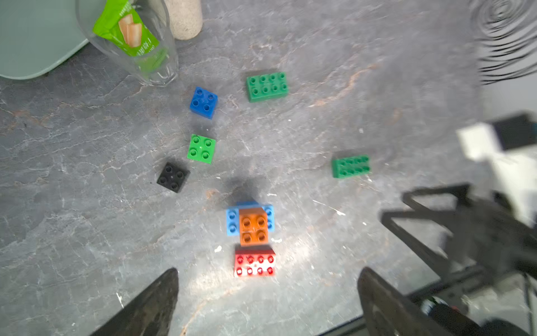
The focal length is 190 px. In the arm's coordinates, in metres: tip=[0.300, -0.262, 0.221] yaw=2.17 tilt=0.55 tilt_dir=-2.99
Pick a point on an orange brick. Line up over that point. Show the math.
Orange brick: at (253, 227)
Going straight down, the gripper lands at: (239, 221)
Error right in the picture ≈ 0.016 m
Error up in the picture ≈ -0.006 m
Picture right, in the arm's axes = (cos(yaw), sin(yaw)) = (cos(2.17), sin(2.17)) = (-0.564, 0.826)
Picture up, in the arm's axes = (-sin(yaw), cos(yaw)) = (-0.826, -0.564)
Move = error right * picture right + error up * picture up = 0.016 * (-0.564, 0.826) + (-0.006) * (-0.826, -0.564) = (-0.004, 0.017) m
Target = tip + move = (0.300, -0.262) + (-0.004, 0.017) = (0.296, -0.245) m
Length of the move = sqrt((-0.004)^2 + 0.017^2) = 0.017 m
Lined up before the move (within 0.02 m)? 0.017 < 0.02, so yes
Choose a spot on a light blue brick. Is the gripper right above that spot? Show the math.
Light blue brick: at (232, 223)
Going straight down, the gripper lands at: (239, 221)
Error right in the picture ≈ -0.004 m
Error up in the picture ≈ -0.009 m
Picture right, in the arm's axes = (cos(yaw), sin(yaw)) = (cos(2.17), sin(2.17)) = (-0.564, 0.826)
Picture up, in the arm's axes = (-sin(yaw), cos(yaw)) = (-0.826, -0.564)
Move = error right * picture right + error up * picture up = -0.004 * (-0.564, 0.826) + (-0.009) * (-0.826, -0.564) = (0.010, 0.002) m
Target = tip + move = (0.300, -0.262) + (0.010, 0.002) = (0.310, -0.260) m
Length of the move = sqrt(0.010^2 + 0.002^2) = 0.010 m
Lined up (within 0.02 m)? 0.010 < 0.02, so yes
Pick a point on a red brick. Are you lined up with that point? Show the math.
Red brick: at (255, 265)
Going straight down, the gripper lands at: (239, 221)
Error right in the picture ≈ 0.034 m
Error up in the picture ≈ -0.081 m
Picture right, in the arm's axes = (cos(yaw), sin(yaw)) = (cos(2.17), sin(2.17)) = (-0.564, 0.826)
Picture up, in the arm's axes = (-sin(yaw), cos(yaw)) = (-0.826, -0.564)
Move = error right * picture right + error up * picture up = 0.034 * (-0.564, 0.826) + (-0.081) * (-0.826, -0.564) = (0.048, 0.074) m
Target = tip + move = (0.300, -0.262) + (0.048, 0.074) = (0.348, -0.188) m
Length of the move = sqrt(0.048^2 + 0.074^2) = 0.088 m
Lined up (within 0.02 m)? 0.088 >= 0.02, so no
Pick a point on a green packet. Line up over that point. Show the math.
Green packet: at (125, 28)
Going straight down, the gripper lands at: (239, 221)
Error right in the picture ≈ -0.126 m
Error up in the picture ≈ 0.204 m
Picture right, in the arm's axes = (cos(yaw), sin(yaw)) = (cos(2.17), sin(2.17)) = (-0.564, 0.826)
Picture up, in the arm's axes = (-sin(yaw), cos(yaw)) = (-0.826, -0.564)
Move = error right * picture right + error up * picture up = -0.126 * (-0.564, 0.826) + 0.204 * (-0.826, -0.564) = (-0.097, -0.219) m
Target = tip + move = (0.300, -0.262) + (-0.097, -0.219) = (0.203, -0.481) m
Length of the move = sqrt((-0.097)^2 + (-0.219)^2) = 0.240 m
Lined up before the move (within 0.02 m)? 0.240 >= 0.02, so no
